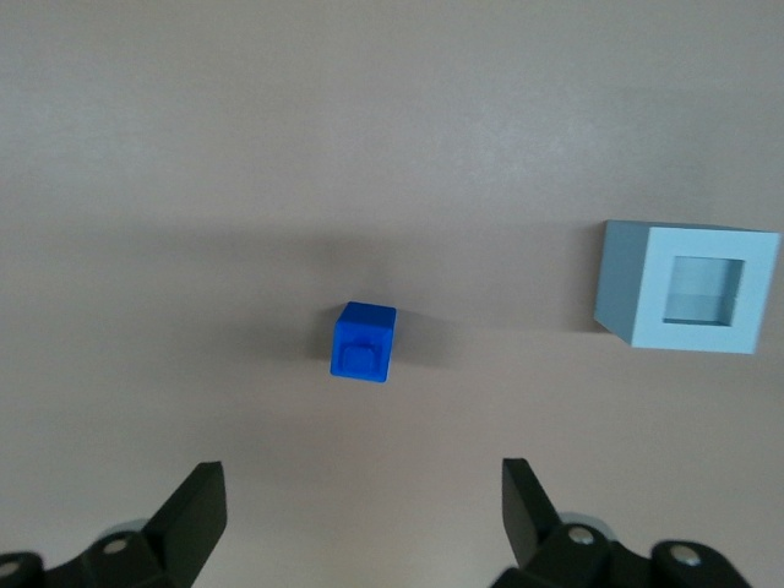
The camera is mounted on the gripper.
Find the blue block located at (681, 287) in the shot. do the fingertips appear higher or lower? In the shot, the fingertips appear lower than the blue block located at (681, 287).
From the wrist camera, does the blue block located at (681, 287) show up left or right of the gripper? Hmm, right.
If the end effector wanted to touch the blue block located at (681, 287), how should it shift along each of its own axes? It's 0.220 m right, 0.034 m up and 0.200 m forward.
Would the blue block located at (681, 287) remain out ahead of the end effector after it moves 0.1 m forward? yes
